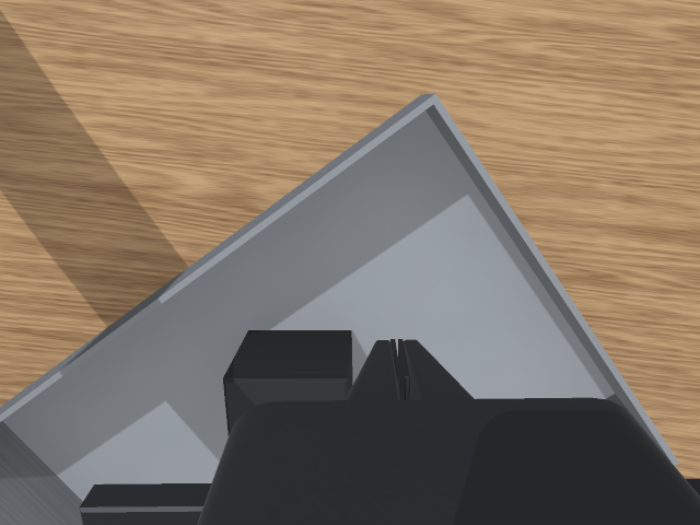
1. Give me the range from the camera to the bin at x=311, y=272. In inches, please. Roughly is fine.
About 11 in
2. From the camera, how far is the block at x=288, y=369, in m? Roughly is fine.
About 0.24 m
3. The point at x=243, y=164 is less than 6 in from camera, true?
No
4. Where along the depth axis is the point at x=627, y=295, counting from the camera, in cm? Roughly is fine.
About 27 cm
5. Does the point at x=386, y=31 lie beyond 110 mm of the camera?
Yes
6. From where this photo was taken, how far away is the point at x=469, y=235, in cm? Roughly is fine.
About 26 cm
